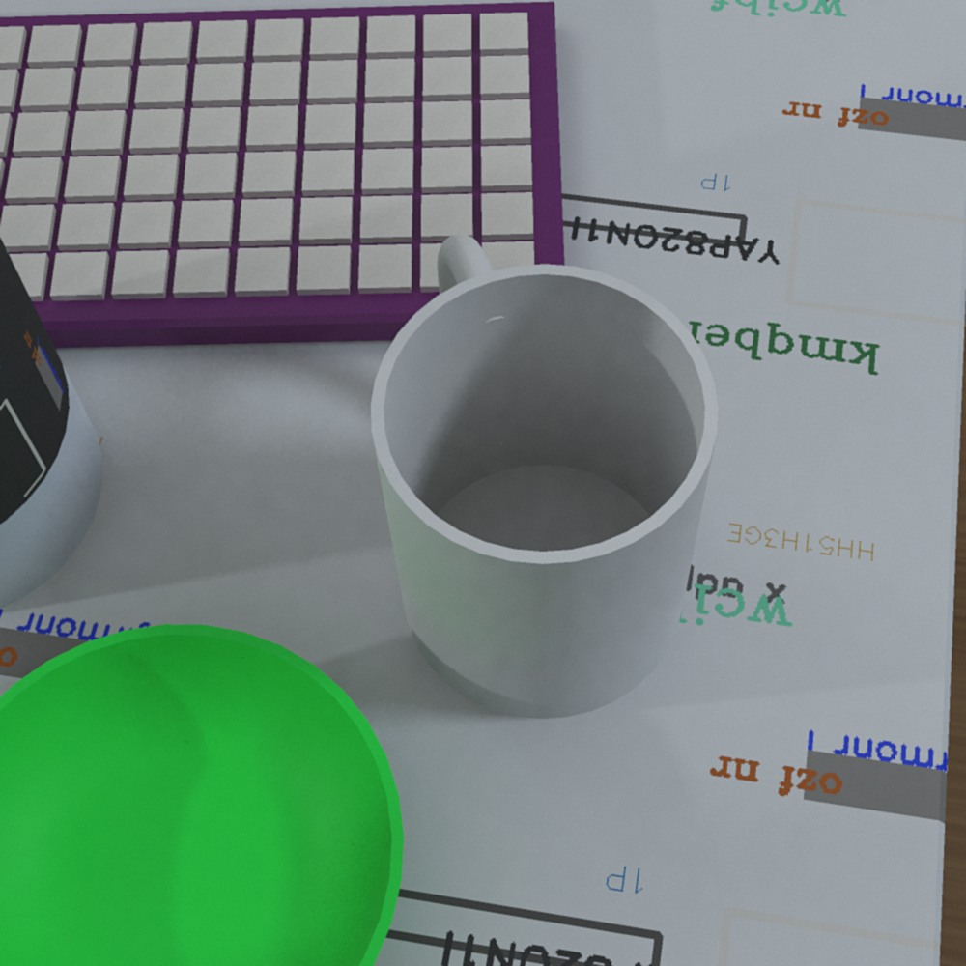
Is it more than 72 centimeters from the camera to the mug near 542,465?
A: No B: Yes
A: No

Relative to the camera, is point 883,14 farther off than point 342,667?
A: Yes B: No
A: Yes

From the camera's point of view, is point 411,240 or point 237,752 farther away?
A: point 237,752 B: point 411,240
B: point 411,240

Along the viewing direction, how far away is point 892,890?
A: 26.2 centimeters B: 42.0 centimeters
B: 42.0 centimeters

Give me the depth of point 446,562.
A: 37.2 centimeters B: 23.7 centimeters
A: 37.2 centimeters

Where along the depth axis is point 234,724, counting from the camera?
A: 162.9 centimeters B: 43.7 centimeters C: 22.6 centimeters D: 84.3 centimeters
B: 43.7 centimeters

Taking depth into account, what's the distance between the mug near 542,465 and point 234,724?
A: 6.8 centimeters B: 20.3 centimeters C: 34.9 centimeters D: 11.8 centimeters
D: 11.8 centimeters

